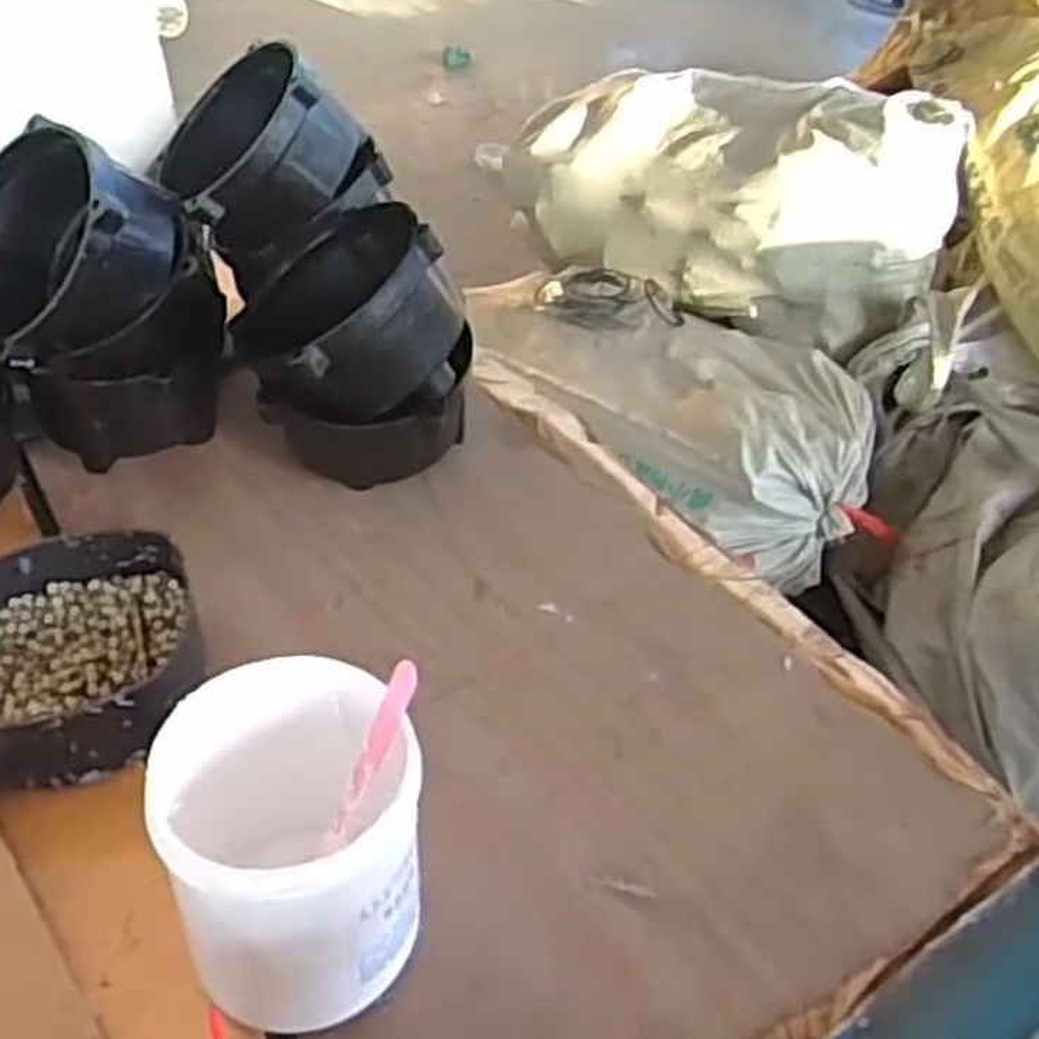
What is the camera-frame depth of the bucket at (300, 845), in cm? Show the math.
Edge pixels: (286, 655), (286, 1033)
Real size parallel to the image plane ≈ 14.4 cm
Size in the image = 1033 − 655 = 378 px
Focal length ≈ 1100 px
Depth = focal length × real size / size in the image = 1100 × 14.4 / 378 = 41.9 cm
